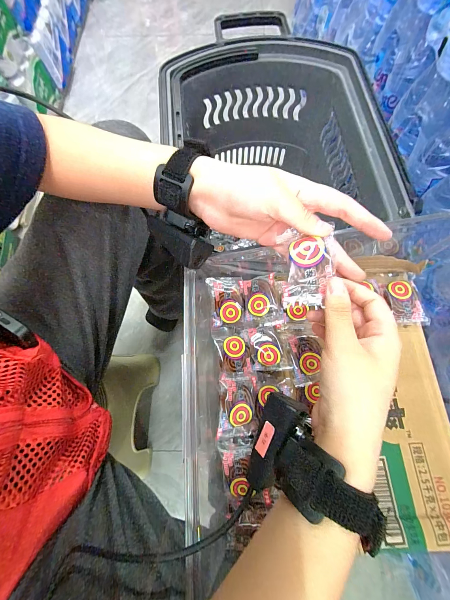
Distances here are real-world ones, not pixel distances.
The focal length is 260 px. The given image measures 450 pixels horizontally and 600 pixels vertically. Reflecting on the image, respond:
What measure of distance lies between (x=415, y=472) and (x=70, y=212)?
466 mm

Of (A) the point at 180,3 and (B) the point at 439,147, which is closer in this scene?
(B) the point at 439,147

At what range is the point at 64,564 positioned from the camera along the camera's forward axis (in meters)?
0.24

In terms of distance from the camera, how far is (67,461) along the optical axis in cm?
28.9

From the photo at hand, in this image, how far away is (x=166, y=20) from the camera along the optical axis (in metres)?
1.17

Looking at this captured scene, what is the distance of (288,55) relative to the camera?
51.2cm

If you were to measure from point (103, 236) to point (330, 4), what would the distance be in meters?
0.97

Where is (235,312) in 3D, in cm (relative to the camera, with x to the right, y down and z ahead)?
(1.3, 1.5, 31.0)

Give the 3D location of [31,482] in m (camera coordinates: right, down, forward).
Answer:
(-0.187, 0.177, 0.249)

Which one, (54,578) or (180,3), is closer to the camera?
(54,578)

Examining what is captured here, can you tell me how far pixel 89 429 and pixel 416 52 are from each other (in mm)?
754

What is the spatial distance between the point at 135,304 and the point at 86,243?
434 mm

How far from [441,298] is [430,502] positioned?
0.797 feet

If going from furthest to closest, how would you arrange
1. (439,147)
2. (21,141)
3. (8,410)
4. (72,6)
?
(72,6) → (439,147) → (21,141) → (8,410)

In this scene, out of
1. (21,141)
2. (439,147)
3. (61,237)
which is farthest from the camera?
(439,147)

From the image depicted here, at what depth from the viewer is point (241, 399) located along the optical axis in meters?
0.28

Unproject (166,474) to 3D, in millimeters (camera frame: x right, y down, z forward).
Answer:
(-141, 420, 616)

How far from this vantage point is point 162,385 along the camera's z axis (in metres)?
0.68

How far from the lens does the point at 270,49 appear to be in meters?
0.51

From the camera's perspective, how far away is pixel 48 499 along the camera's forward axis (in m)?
0.26

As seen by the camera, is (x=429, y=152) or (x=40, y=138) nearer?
(x=40, y=138)

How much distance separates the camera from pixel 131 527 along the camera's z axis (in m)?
0.26

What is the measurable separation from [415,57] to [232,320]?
1.749ft
